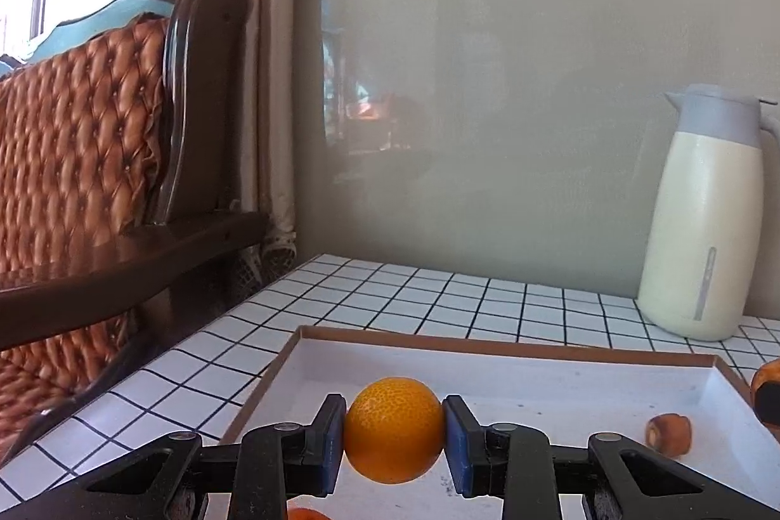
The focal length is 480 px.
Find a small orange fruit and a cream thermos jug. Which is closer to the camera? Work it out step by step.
Small orange fruit: at (393, 434), depth ≈ 12.5 cm
Cream thermos jug: at (706, 219), depth ≈ 40.5 cm
Depths: 12.5 < 40.5
Closer: small orange fruit
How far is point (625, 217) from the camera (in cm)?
56.3
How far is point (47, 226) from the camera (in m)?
0.562
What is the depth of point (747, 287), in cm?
42.9
